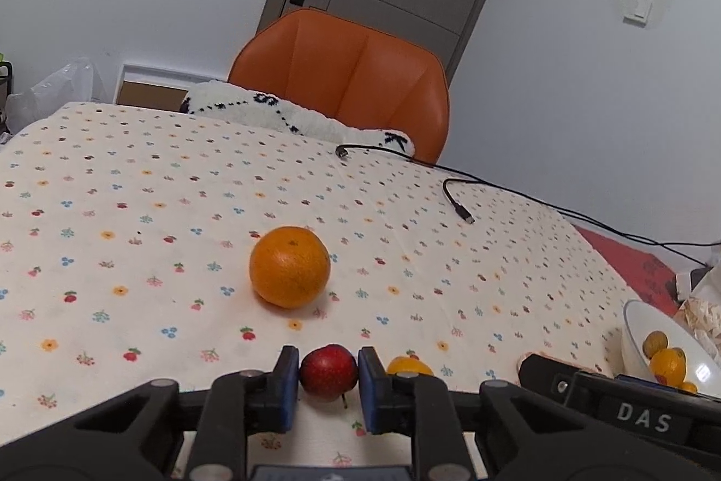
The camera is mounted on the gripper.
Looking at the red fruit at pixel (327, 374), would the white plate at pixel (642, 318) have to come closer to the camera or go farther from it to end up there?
closer
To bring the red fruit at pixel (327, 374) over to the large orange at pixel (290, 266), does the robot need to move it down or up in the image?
up
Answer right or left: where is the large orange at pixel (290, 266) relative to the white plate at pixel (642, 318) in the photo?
left
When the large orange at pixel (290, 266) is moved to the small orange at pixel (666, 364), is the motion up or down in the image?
down
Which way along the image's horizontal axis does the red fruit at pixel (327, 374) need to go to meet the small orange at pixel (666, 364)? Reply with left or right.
right
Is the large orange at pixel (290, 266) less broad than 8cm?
Yes.
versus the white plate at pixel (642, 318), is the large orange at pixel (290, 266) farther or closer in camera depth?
closer
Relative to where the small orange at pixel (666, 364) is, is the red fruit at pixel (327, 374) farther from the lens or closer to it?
closer
